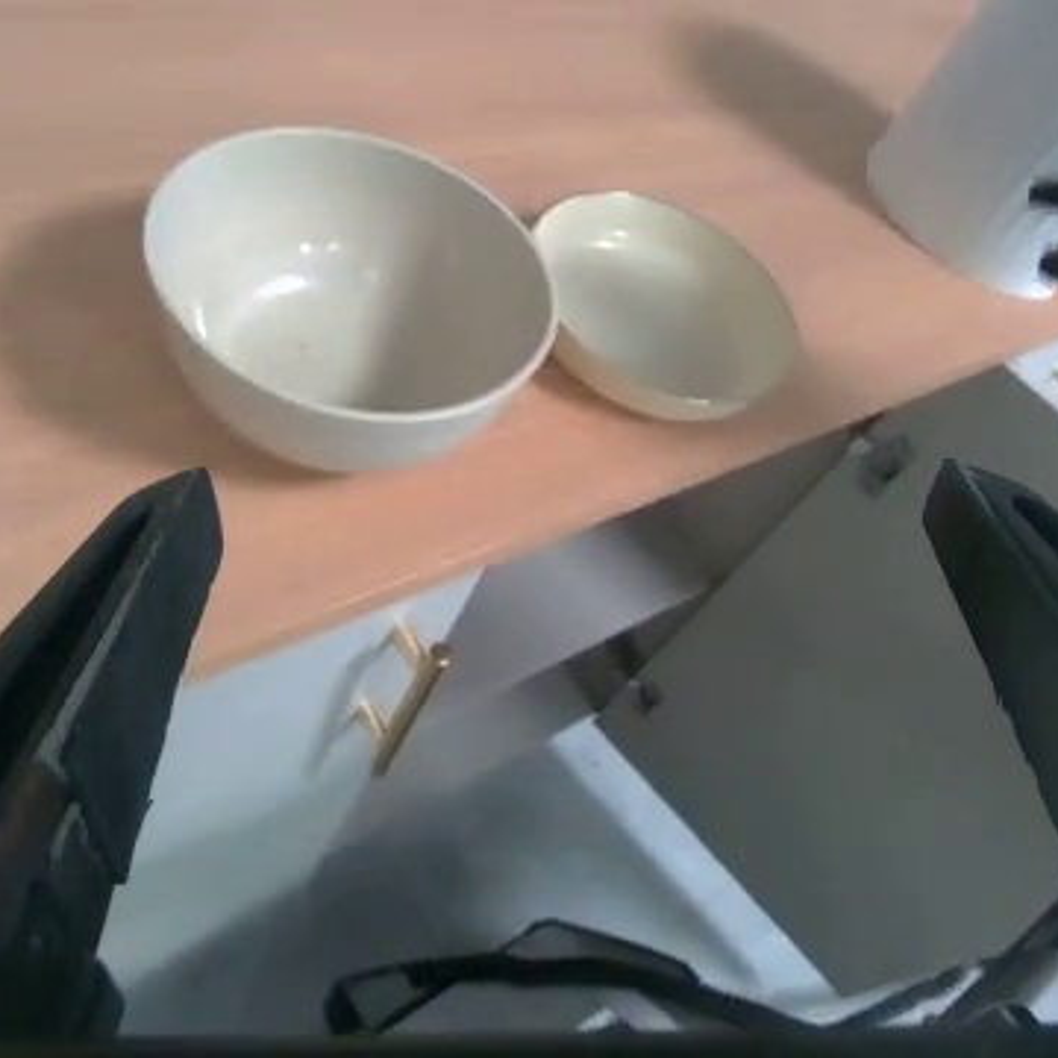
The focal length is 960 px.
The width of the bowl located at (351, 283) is 137 mm.
